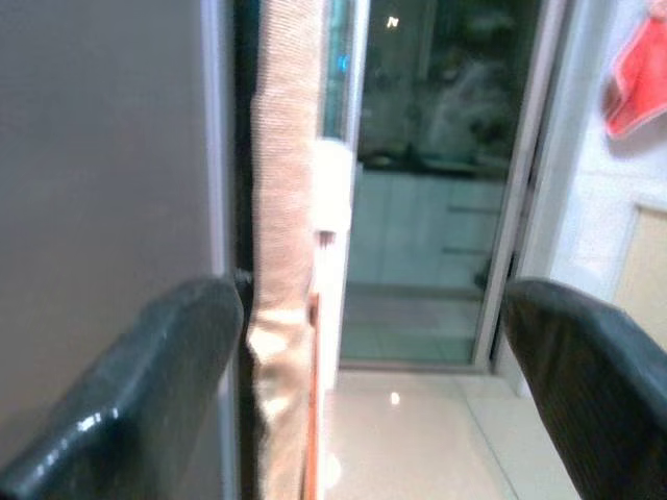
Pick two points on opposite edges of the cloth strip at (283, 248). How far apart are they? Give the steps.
Actual size ~ 3.1 cm
Edges: (255, 248), (314, 250)
Size in the image = sqrt((314 - 255)**2 + (250 - 248)**2) = 59 px
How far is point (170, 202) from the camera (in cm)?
19.6
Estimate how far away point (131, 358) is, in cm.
6.2
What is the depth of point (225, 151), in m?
0.19
